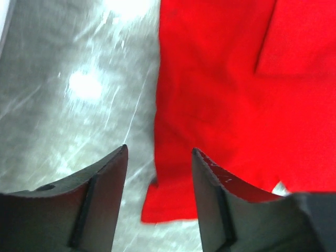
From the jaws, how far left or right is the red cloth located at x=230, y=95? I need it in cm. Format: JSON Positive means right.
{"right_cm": 6.9}
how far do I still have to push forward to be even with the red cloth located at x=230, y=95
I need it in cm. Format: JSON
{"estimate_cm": 7.8}
